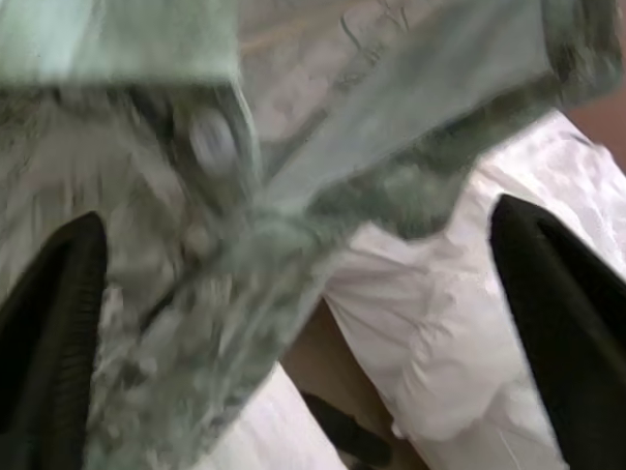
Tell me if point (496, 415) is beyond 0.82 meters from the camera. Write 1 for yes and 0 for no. 1
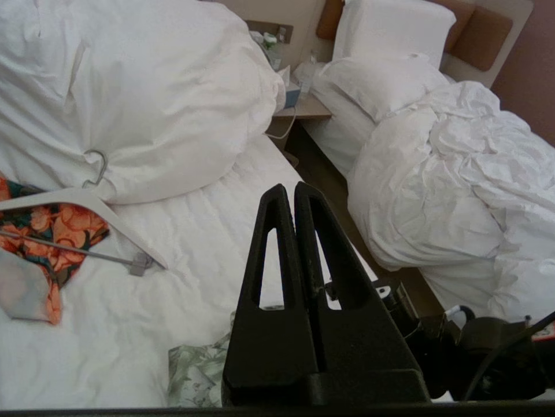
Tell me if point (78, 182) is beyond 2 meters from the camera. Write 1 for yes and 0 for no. 0
